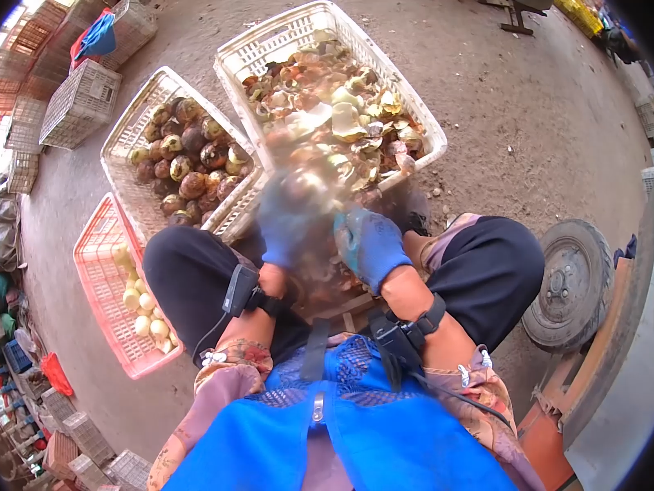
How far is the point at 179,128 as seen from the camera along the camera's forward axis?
0.590 metres

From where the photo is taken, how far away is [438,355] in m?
0.279

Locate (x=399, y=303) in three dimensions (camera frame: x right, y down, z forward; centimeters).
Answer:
(9.0, 7.1, 29.7)

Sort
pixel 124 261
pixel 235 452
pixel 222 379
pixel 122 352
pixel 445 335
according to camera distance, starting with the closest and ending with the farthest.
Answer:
pixel 235 452 < pixel 222 379 < pixel 445 335 < pixel 122 352 < pixel 124 261

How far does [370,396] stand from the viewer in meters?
0.222

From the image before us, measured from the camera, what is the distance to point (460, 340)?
0.276 m

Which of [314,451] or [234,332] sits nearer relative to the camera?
[314,451]

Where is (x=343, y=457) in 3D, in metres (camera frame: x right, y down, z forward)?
(0.016, 0.156, 0.136)

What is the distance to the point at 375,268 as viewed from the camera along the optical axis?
30.9 centimetres

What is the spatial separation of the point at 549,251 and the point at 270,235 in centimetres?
78.3

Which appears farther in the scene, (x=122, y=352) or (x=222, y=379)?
(x=122, y=352)

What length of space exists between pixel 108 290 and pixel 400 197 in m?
1.024

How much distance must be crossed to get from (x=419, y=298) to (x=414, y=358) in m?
0.077

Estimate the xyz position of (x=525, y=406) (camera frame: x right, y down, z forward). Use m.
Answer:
(0.967, 0.747, 0.718)

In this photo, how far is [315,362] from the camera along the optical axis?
0.319 metres

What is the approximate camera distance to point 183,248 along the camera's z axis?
1.064 ft

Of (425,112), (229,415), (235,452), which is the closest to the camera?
(235,452)

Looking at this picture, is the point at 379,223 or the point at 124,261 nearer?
the point at 379,223

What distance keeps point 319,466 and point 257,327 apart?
0.722 feet

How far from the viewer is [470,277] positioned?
0.305 metres

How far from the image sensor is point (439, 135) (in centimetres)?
41.6

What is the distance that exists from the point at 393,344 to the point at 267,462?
0.194 m

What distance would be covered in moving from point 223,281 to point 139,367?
2.052 feet
